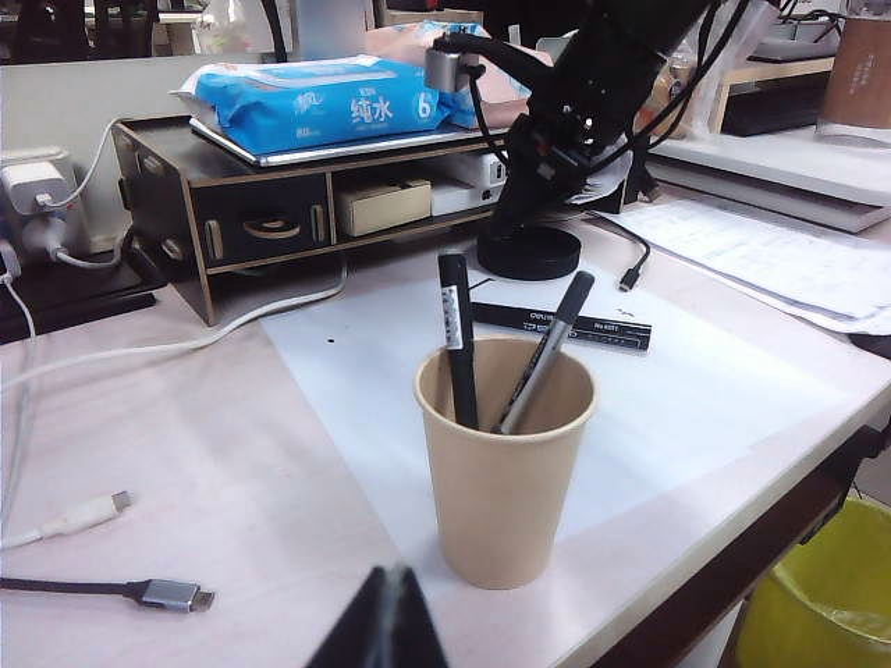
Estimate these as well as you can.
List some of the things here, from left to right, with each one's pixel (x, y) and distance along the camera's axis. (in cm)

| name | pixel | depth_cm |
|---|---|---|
| white power adapter | [10, 269] | 53.1 |
| white USB cable | [11, 265] | 53.3 |
| white power adapter | [22, 184] | 50.4 |
| white USB cable | [82, 517] | 30.2 |
| black USB cable | [174, 596] | 26.5 |
| blue wet wipes package | [290, 106] | 45.7 |
| small cardboard box | [361, 210] | 52.5 |
| black marker pen | [457, 311] | 26.6 |
| beige paper cup | [499, 500] | 24.2 |
| black marker pen | [545, 354] | 27.1 |
| black USB cable | [631, 276] | 55.7 |
| white paper sheet | [670, 415] | 39.3 |
| yellow trash bin | [827, 603] | 91.6 |
| white paper sheet | [836, 273] | 59.0 |

